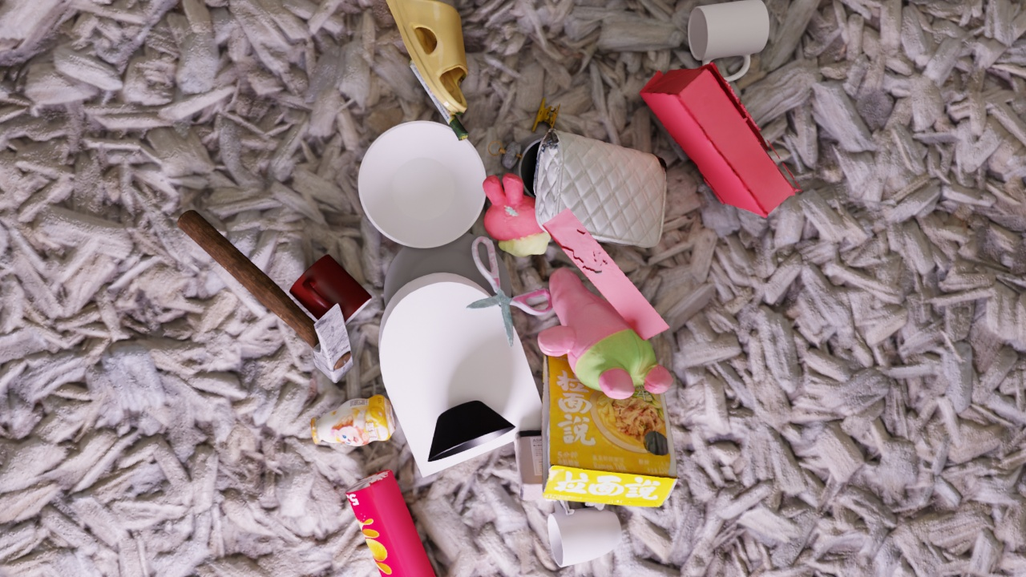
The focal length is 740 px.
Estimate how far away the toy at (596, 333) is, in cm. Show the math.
Opposite edges: (548, 284), (671, 385)
Actual span ≈ 21.2 cm
Apparent span = √((671 - 548)² + (385 - 284)²) = 159 px
Distance from the camera = focal length × actual span / apparent span = 740 × 21.2 / 159 = 98.7 cm
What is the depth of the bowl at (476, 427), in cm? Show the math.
Opposite edges: (427, 460), (514, 425)
Actual span ≈ 12.4 cm
Apparent span = √((514 - 427)² + (460 - 425)²) = 94 px
Distance from the camera = focal length × actual span / apparent span = 740 × 12.4 / 94 = 97.6 cm
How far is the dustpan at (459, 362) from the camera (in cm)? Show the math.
Opposite edges: (418, 278), (487, 452)
Actual span ≈ 25.9 cm
Apparent span = √((487 - 418)² + (452 - 278)²) = 187 px
Distance from the camera = focal length × actual span / apparent span = 740 × 25.9 / 187 = 102.5 cm
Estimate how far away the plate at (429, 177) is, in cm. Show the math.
Opposite edges: (358, 176), (486, 176)
Actual span ≈ 17.8 cm
Apparent span = 486 - 358 = 128 px
Distance from the camera = focal length × actual span / apparent span = 740 × 17.8 / 128 = 102.9 cm
